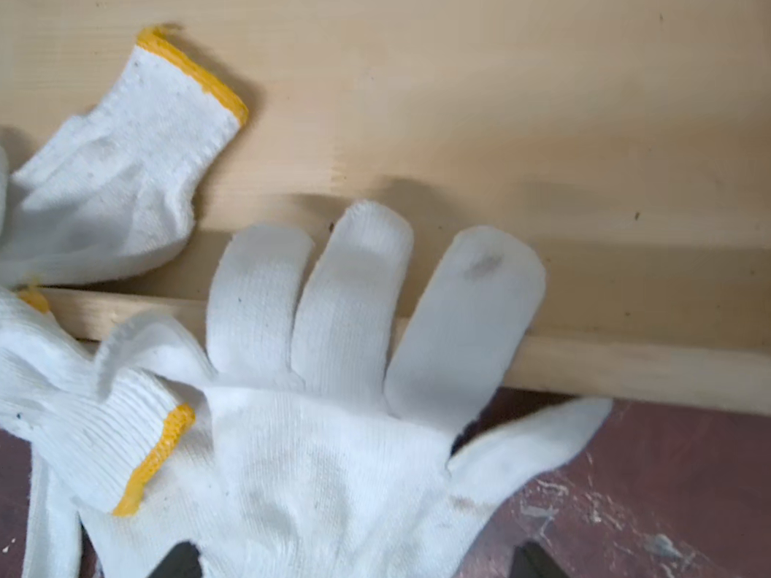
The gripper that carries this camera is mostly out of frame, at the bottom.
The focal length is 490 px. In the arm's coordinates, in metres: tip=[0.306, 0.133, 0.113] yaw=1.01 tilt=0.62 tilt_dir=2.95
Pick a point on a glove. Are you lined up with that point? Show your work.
Glove: at (357, 511)
Spot straight below the gripper: (415, 463)
Error right in the picture ≈ -0.025 m
Error up in the picture ≈ -0.020 m
Picture right, in the arm's axes = (cos(yaw), sin(yaw)) = (cos(1.01), sin(1.01)) = (0.532, 0.847)
Picture up, in the arm's axes = (-sin(yaw), cos(yaw)) = (-0.847, 0.532)
Move = error right × picture right + error up × picture up = -0.025 × (0.532, 0.847) + (-0.020) × (-0.847, 0.532) = (0.004, -0.032) m
Goal = tip + move = (0.306, 0.133) + (0.004, -0.032) = (0.310, 0.101) m
Distance to move = √(0.004² + (-0.032)²) = 0.032 m
Lined up (within 0.02 m)? 0.032 ≥ 0.02, so no
